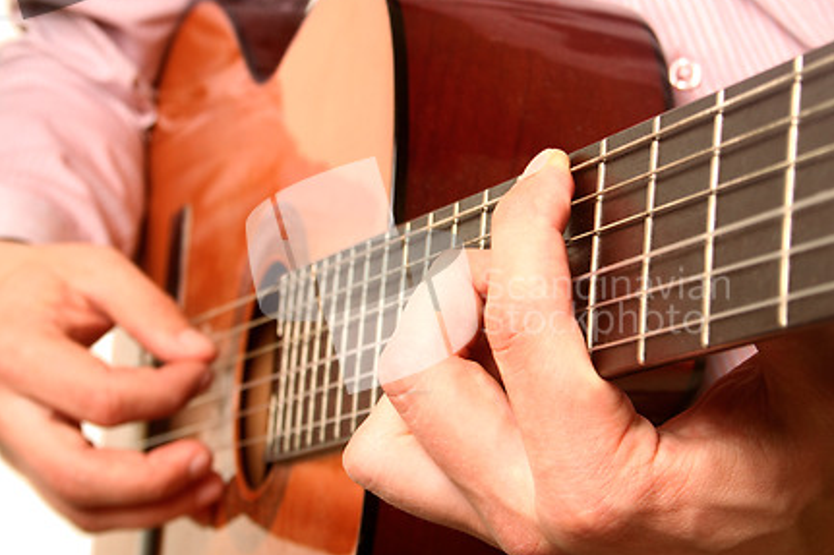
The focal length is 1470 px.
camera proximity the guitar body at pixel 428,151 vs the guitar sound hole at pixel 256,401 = guitar body
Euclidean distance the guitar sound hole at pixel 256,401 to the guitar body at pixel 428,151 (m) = 0.191
